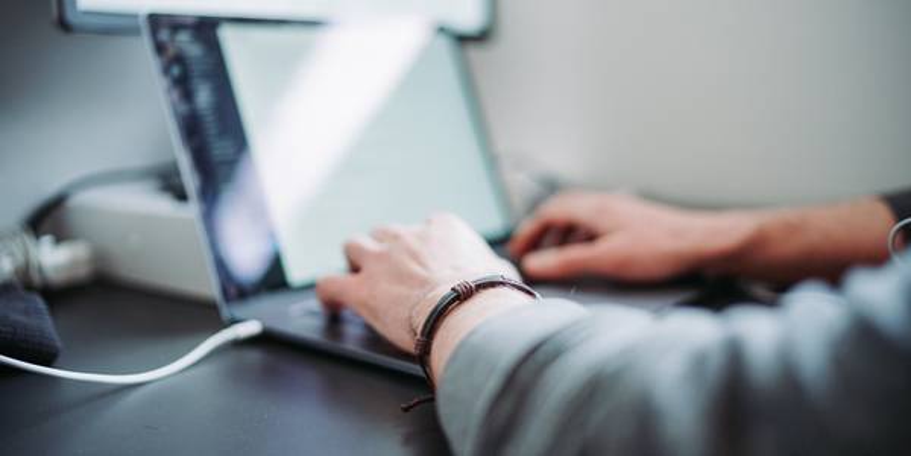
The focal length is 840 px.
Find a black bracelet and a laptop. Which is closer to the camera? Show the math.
Black bracelet: pixel (445, 310), depth: about 40.7 cm
Laptop: pixel (321, 155), depth: about 58.8 cm
Comparison: 40.7 < 58.8
Answer: black bracelet
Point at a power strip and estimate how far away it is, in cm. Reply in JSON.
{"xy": [140, 237], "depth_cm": 58.9}
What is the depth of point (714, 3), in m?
0.70
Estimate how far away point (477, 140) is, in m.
0.71
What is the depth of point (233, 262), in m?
0.53
